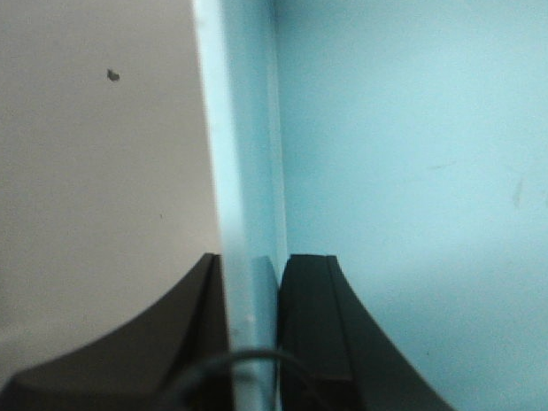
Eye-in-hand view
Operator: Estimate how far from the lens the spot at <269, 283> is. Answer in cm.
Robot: 10.1
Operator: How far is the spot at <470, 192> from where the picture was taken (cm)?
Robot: 18.9
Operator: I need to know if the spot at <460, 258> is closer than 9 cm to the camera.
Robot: no
